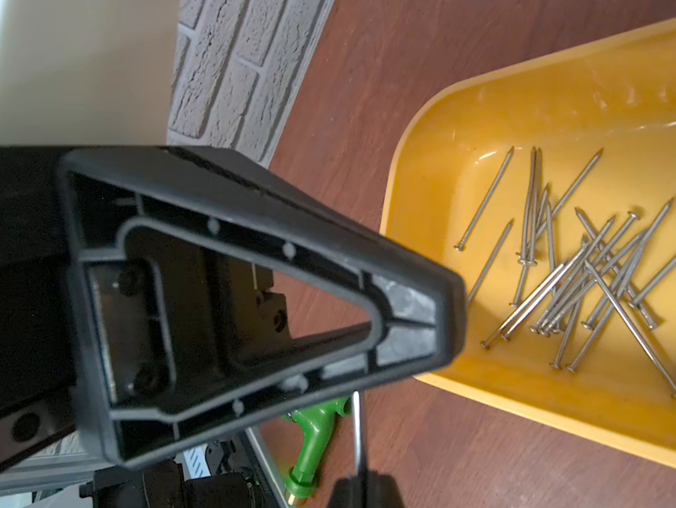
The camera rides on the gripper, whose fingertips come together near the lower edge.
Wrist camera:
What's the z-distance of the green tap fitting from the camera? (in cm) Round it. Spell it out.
Thirty-six centimetres

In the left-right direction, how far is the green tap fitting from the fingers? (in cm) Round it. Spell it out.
Left by six centimetres

